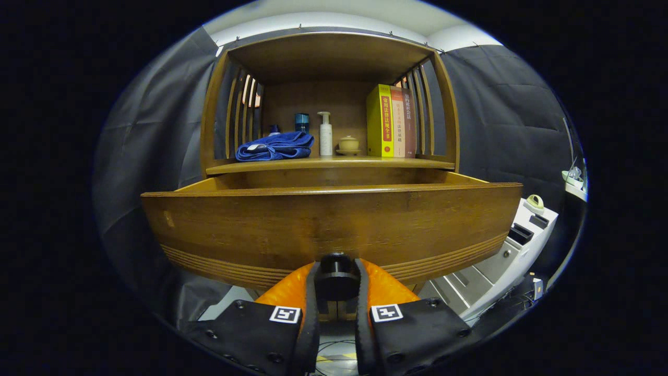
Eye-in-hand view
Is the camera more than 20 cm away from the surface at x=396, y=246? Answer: No
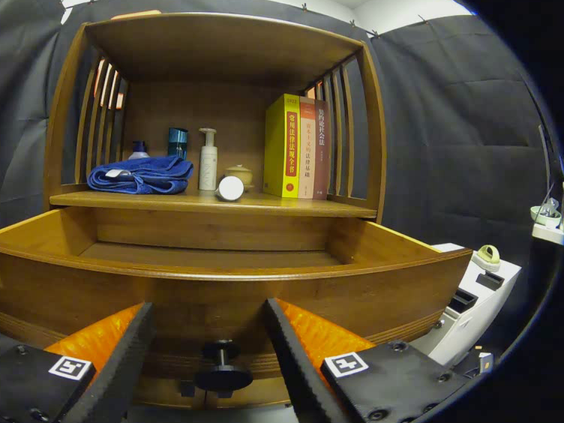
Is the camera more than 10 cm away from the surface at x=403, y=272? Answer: Yes
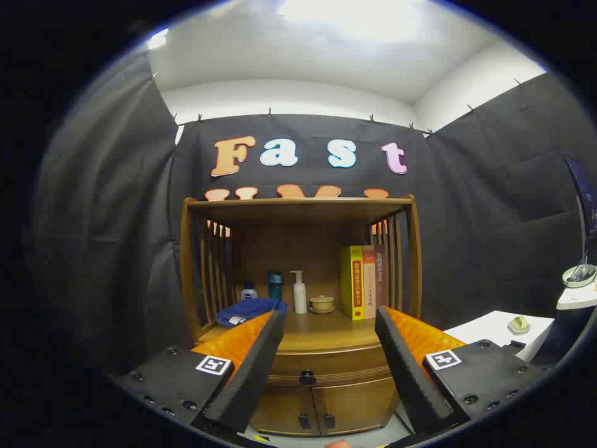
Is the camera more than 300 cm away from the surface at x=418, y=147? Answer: No
